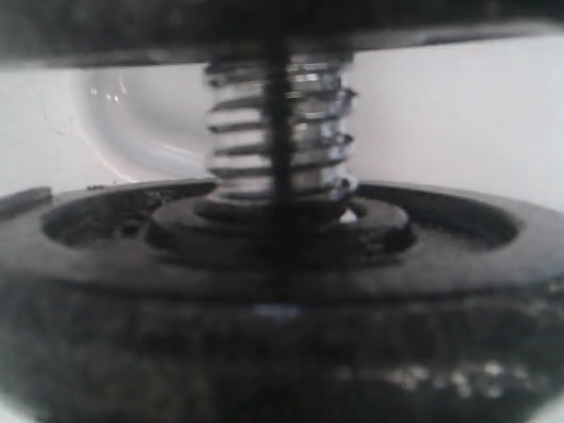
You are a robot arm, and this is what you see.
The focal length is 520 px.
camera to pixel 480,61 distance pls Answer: Pixel 480,61 sits about 8.2 in away.
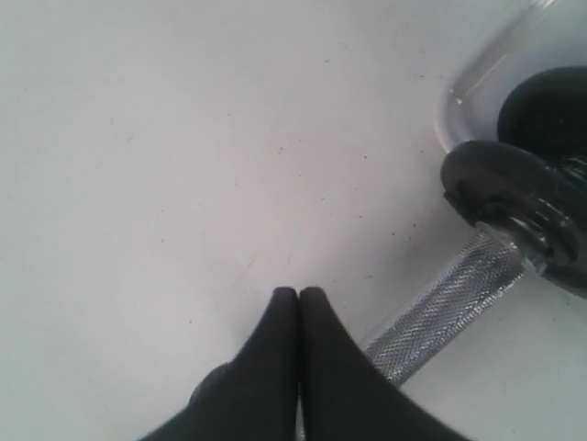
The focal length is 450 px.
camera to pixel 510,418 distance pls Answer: Pixel 510,418 sits about 9.6 in away.
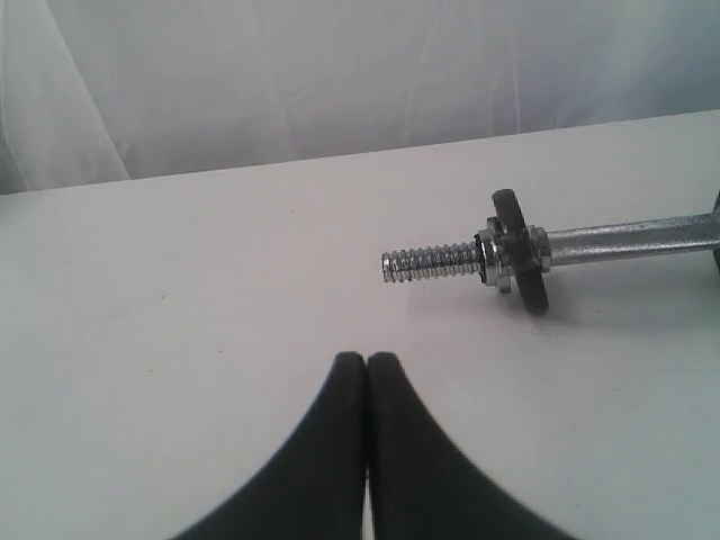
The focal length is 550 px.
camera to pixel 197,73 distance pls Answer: Pixel 197,73 sits about 29.4 in away.
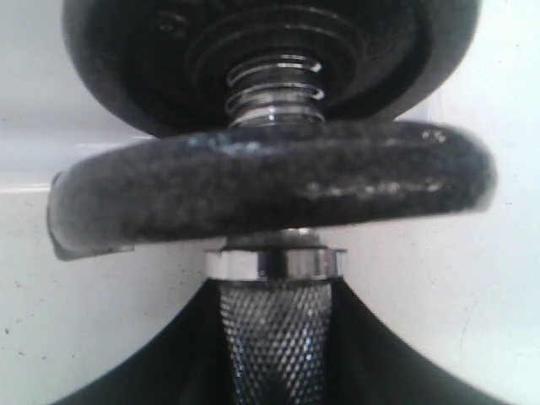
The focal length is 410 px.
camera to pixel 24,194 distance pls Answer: Pixel 24,194 sits about 5.4 in away.
